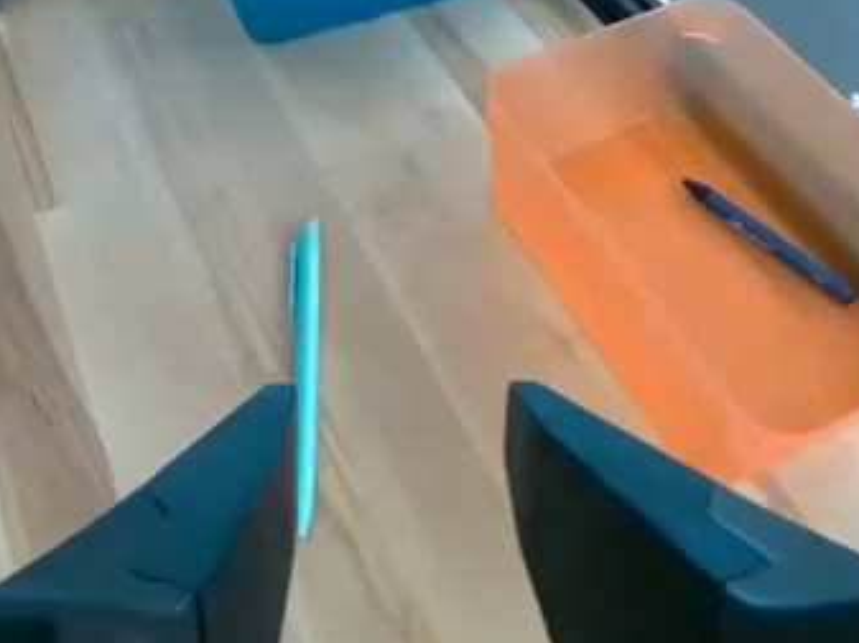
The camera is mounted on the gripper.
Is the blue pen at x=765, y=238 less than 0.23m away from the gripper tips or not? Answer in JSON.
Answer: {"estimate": false}
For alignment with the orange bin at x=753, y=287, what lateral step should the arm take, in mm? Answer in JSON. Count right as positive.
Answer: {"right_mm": 172}
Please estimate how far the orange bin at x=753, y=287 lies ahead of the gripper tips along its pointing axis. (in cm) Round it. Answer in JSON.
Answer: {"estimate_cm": 24}
